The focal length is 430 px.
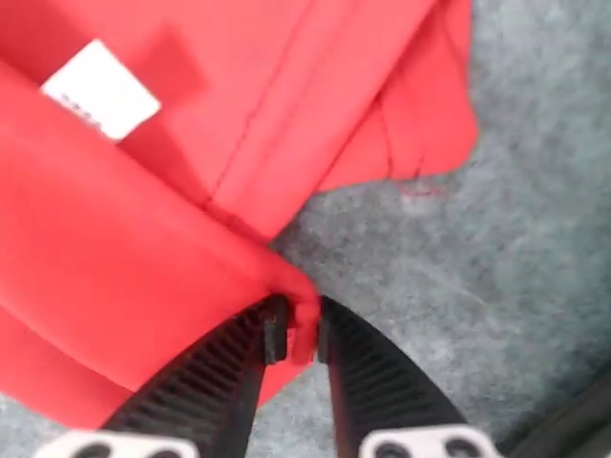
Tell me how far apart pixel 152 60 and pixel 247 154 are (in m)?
0.029

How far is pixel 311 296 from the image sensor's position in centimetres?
11.7

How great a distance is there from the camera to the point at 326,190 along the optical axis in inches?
4.30

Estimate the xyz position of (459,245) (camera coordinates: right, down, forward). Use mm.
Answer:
(39, 4, 115)

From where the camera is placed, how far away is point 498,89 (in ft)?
0.322

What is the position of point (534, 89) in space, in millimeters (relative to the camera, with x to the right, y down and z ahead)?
(50, -32, 98)

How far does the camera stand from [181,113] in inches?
3.97

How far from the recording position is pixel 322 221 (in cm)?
11.3

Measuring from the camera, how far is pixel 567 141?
103 mm

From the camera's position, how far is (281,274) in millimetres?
112

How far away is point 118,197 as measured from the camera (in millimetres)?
104

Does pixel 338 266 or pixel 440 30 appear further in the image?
pixel 338 266

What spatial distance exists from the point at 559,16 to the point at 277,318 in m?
0.094

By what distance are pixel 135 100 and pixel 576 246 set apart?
0.117 m

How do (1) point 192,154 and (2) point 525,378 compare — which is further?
(2) point 525,378

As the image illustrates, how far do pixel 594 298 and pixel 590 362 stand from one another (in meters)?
0.024

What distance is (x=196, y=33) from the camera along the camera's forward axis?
0.307 feet

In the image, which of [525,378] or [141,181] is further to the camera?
[525,378]

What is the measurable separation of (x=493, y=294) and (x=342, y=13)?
0.274 feet

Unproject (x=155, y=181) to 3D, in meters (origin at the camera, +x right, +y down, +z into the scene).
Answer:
(-0.039, -0.012, 0.105)

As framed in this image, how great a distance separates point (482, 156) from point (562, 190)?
23 mm
